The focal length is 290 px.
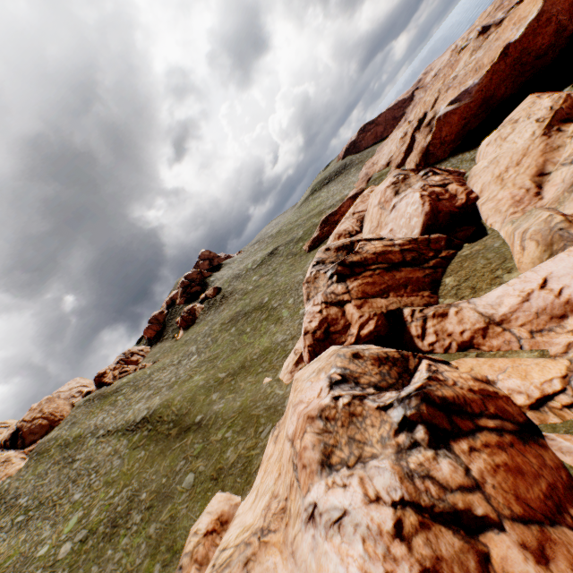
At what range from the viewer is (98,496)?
94.6ft

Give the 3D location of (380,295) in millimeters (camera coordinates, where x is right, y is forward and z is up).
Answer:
(7531, 23062, -757)

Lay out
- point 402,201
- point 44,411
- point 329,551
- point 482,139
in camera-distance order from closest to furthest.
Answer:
point 329,551 → point 402,201 → point 482,139 → point 44,411

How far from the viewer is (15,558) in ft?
88.4

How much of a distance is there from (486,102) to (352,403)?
50.3 m

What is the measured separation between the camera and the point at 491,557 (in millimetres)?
8000

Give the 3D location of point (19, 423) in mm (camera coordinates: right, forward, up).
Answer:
(-47573, 51000, -24464)

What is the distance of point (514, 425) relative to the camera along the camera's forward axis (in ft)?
39.5

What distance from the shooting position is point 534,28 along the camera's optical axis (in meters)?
37.2

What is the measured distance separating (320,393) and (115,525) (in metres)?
24.3

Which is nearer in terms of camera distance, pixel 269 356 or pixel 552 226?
pixel 552 226

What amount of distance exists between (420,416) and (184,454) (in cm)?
2384

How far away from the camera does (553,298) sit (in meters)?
15.0

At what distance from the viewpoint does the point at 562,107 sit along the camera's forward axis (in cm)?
2553

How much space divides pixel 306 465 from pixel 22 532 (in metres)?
37.8

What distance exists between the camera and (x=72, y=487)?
32406 mm

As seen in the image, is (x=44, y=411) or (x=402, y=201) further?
(x=44, y=411)

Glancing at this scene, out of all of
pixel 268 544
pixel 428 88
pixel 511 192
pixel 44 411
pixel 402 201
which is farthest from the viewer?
pixel 428 88

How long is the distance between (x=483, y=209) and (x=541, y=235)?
30.2 ft

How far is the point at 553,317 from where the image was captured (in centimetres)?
1484

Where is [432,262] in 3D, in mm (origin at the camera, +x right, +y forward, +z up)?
(12678, 24812, 2055)

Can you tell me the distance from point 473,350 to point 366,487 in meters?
11.7

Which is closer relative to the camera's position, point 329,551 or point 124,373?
point 329,551
